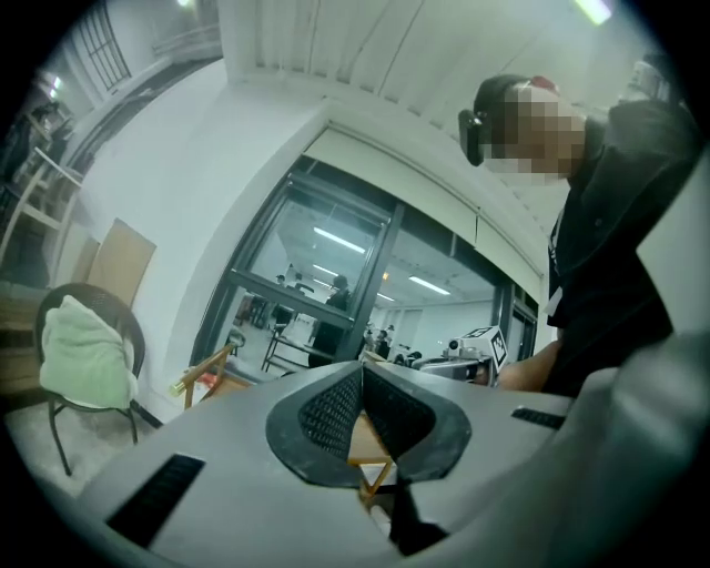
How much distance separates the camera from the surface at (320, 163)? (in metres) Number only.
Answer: 1.172
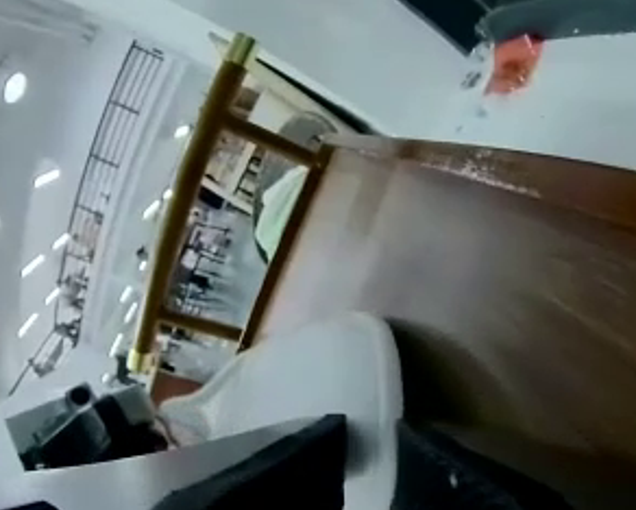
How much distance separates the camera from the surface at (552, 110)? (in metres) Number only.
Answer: 0.401
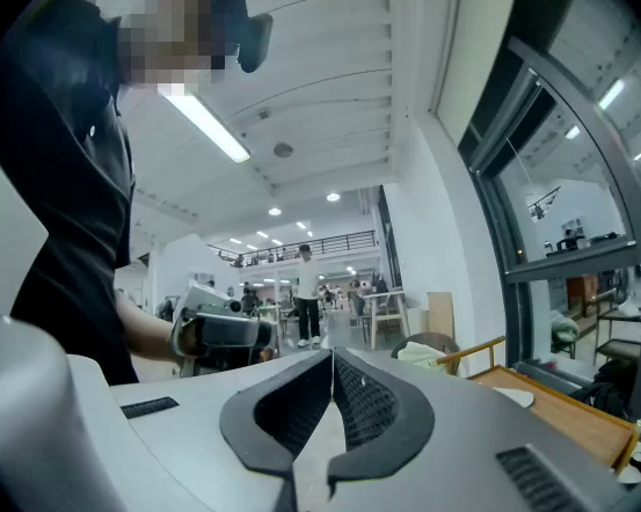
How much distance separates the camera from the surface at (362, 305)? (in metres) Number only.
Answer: 2.541
